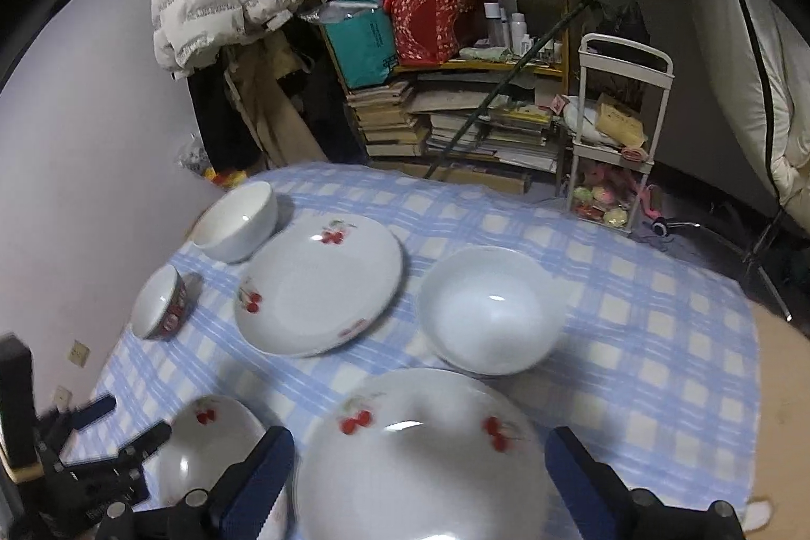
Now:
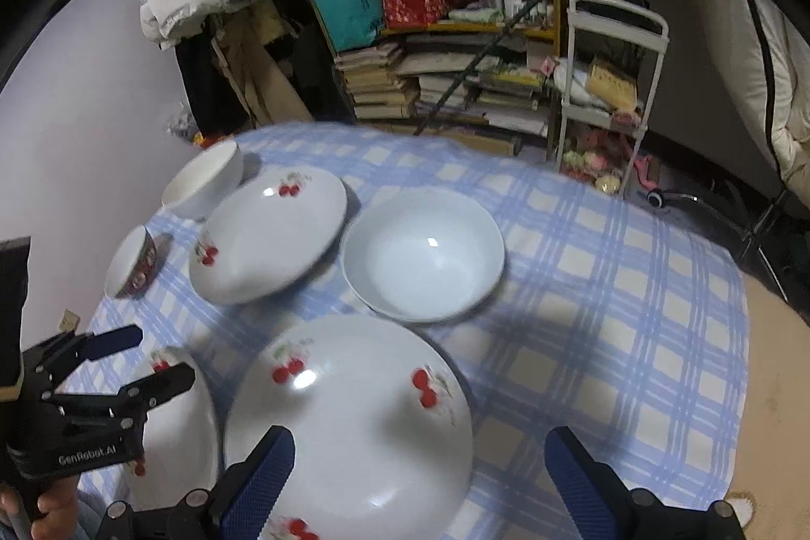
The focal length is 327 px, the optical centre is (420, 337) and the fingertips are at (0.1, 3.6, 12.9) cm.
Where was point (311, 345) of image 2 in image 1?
[383, 398]
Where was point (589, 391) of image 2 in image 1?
[635, 425]
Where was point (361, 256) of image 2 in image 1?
[427, 311]
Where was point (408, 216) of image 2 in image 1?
[469, 272]
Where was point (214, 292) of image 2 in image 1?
[262, 340]
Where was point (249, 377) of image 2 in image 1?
[314, 430]
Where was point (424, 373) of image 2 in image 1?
[494, 420]
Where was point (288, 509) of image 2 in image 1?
out of view
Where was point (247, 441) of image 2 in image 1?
[317, 492]
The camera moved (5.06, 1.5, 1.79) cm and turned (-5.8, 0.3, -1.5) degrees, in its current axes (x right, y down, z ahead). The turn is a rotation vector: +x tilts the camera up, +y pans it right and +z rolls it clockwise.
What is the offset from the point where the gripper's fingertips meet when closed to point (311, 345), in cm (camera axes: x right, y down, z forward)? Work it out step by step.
Match in image 1: (383, 398)
Lens distortion: small
With the camera's turn undone = (383, 398) rotated by (5.8, -0.3, 1.5) degrees = (381, 363)
Parallax in x = 381 - 311 = 70 px
Pixels from centre = 381 - 420 = -39 px
Depth = (focal length * move right - pixels from centre * move ahead) / parallax = (327 * 5.06 - (-39) * 1.79) / 70 = (1654.62 - (-69.81)) / 70 = 1724.43 / 70 = 24.6 cm
Right of the camera: about -8.5 cm
Down from the camera: about 0.6 cm
From the fingertips = (right, down, depth) - fingertips = (-8.5, 0.6, 24.6) - (0.1, 3.6, 12.9) = (-8.6, -3.0, 11.7) cm
If I closed now, would that point be between the fingertips? no
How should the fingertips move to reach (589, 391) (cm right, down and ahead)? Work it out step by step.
Match in image 1: (635, 425)
Lens distortion: too large to triangulate
Depth by eye: about 20.0 cm
Right of the camera: about 11.6 cm
Down from the camera: about 3.7 cm
From the fingertips = (right, down, depth) - fingertips = (11.6, 3.7, 20.0) - (0.1, 3.6, 12.9) = (11.5, 0.1, 7.1) cm
If I closed now, would that point be between the fingertips? no
